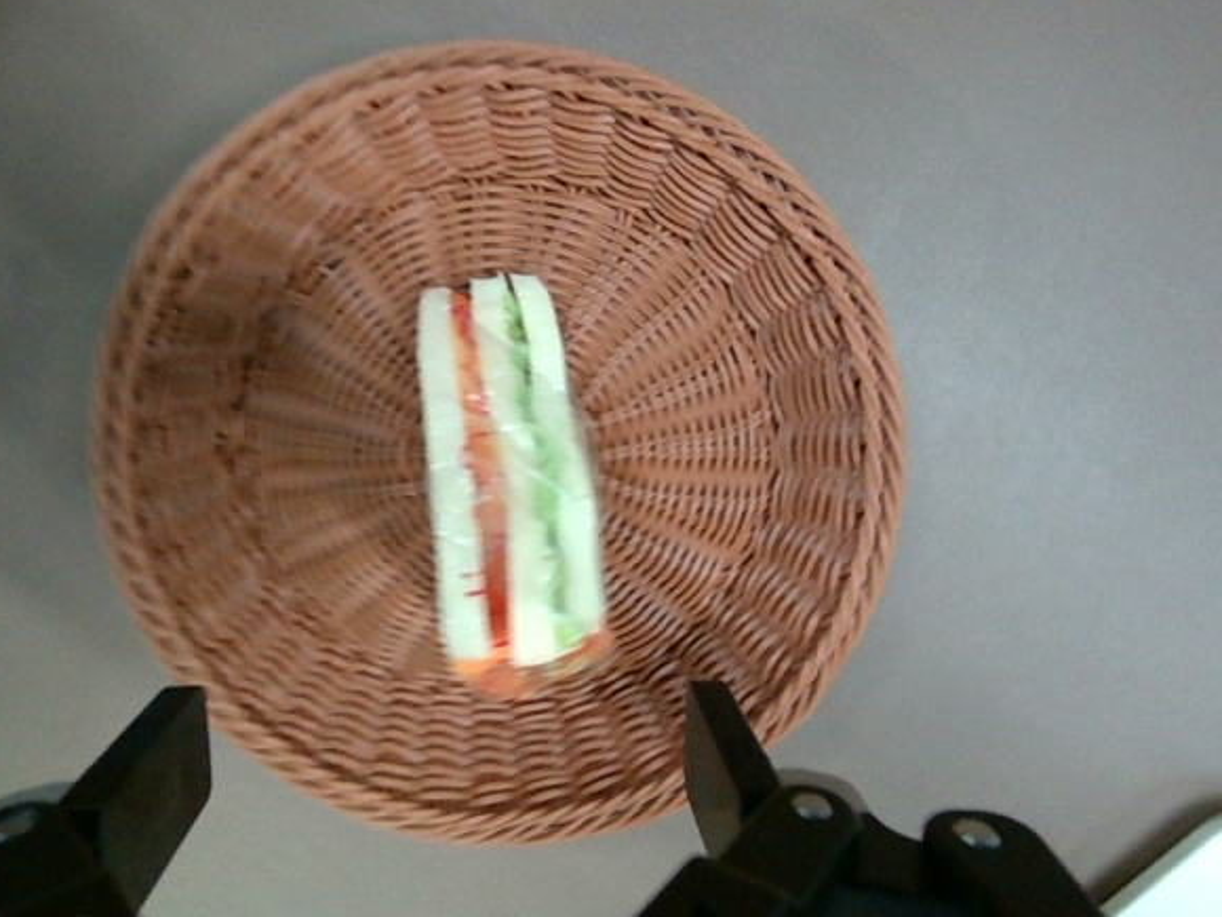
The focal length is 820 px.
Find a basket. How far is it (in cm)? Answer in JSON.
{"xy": [253, 601], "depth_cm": 33.3}
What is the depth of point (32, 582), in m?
0.37
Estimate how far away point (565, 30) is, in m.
0.32
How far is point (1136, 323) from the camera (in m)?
0.33
